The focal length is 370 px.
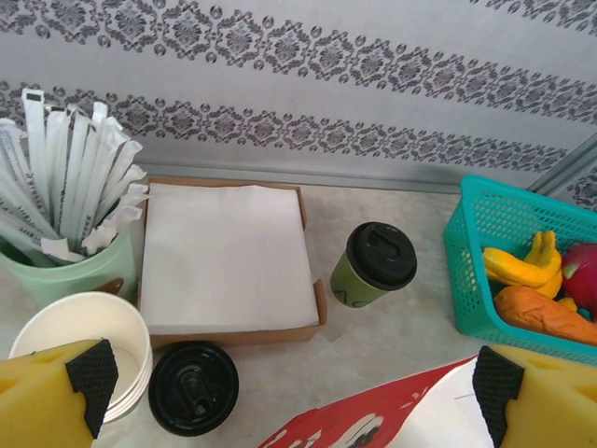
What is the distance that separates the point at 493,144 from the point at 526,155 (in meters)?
0.10

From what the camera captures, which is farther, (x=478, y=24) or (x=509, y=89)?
(x=509, y=89)

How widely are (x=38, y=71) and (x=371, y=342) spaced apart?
1.745ft

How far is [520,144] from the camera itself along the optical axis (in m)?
0.68

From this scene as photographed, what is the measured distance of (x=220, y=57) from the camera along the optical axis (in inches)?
17.72

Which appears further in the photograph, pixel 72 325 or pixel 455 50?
pixel 455 50

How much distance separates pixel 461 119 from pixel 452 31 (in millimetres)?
172

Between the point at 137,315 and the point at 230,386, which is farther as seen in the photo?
the point at 230,386

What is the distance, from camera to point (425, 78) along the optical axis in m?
0.53

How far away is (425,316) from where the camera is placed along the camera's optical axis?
537 millimetres

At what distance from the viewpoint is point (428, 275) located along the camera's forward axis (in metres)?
0.58

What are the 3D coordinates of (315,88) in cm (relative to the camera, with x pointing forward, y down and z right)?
(51.1, -19.3, 3.3)

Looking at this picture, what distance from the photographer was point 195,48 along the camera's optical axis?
436 mm

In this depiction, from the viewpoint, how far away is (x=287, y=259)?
473 millimetres

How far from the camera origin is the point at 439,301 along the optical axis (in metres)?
0.56

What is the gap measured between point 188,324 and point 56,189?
0.605 feet

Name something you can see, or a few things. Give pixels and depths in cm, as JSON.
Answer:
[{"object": "takeout coffee", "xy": [373, 266], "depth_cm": 41.0}, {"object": "loose black lid", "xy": [193, 387], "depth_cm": 38.4}]

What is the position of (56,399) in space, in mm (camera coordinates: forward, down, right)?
(73, 35, -48)
